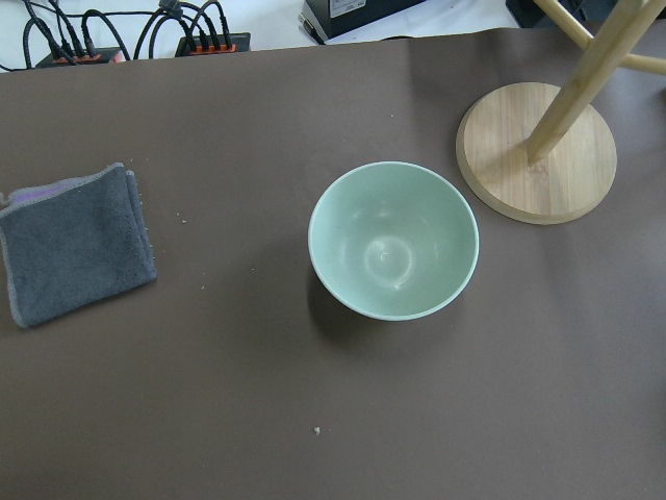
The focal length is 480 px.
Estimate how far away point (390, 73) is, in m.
0.499
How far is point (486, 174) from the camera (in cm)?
44.6
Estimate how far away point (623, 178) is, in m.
0.455
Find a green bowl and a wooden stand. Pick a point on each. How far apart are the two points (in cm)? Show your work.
Green bowl: pixel (393, 233), depth ≈ 42.4 cm
Wooden stand: pixel (535, 148), depth ≈ 43.8 cm
Difference in the image plane ≈ 15.2 cm
Depth difference = 43.8 - 42.4 = 1.4 cm
Straight-line distance = sqrt(difference in the image plane^2 + depth difference^2) = sqrt(15.2^2 + 1.4^2) = 15.3 cm
